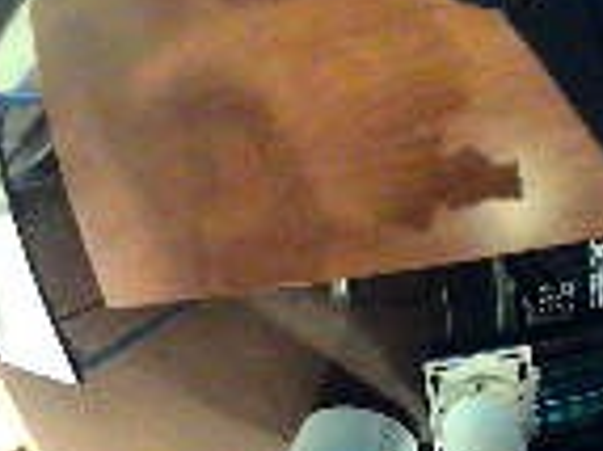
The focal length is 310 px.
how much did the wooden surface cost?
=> can't tell from a photo
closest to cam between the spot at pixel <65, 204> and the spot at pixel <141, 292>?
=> the spot at pixel <141, 292>
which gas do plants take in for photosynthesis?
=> carbon dioxide
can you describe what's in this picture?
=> a blurry, tilted view of an orange-brown wooden surface with a shadow and a bright glare on it, with a brown area below and pale rounded shapes at the bottom edge.
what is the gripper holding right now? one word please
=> nothing
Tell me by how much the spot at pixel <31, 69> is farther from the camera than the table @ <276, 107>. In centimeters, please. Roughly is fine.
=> 59 centimetres
